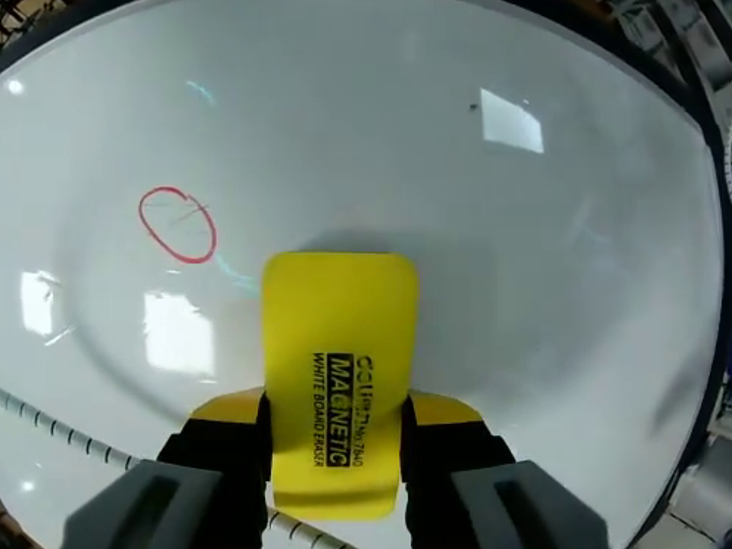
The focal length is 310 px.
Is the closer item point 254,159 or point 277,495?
point 277,495

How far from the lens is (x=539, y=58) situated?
0.424 ft

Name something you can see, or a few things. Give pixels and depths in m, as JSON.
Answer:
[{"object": "yellow eraser", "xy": [336, 370], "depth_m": 0.090}]

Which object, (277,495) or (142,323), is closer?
(277,495)

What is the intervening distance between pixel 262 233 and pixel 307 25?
10.8 centimetres

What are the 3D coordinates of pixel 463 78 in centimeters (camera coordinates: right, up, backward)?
(5.0, 9.4, -12.5)

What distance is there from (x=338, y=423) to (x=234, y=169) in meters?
0.105

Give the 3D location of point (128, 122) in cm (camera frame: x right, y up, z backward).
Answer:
(-11.8, 7.6, -10.8)

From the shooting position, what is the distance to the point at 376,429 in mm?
92

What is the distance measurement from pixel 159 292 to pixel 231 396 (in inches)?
2.44

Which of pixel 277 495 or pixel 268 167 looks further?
pixel 268 167

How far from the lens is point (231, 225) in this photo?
0.117m

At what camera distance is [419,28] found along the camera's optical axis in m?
0.122

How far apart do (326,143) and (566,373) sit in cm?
16.5

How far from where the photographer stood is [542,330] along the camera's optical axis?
0.435 feet

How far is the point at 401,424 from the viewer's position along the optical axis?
92 millimetres

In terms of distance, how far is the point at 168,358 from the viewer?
0.377ft

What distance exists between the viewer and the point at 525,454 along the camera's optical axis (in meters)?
0.135
